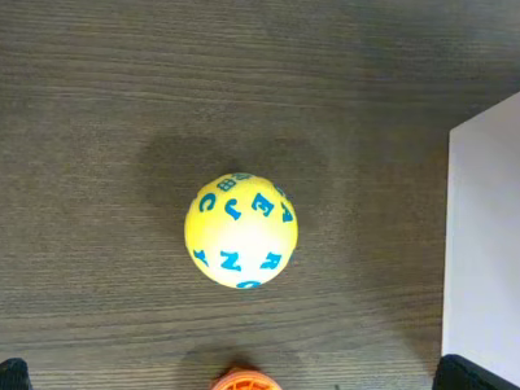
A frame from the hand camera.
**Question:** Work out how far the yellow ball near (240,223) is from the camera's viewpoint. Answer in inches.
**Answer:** Close to 8.6 in.

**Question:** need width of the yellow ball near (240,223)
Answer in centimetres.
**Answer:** Close to 6.2 cm.

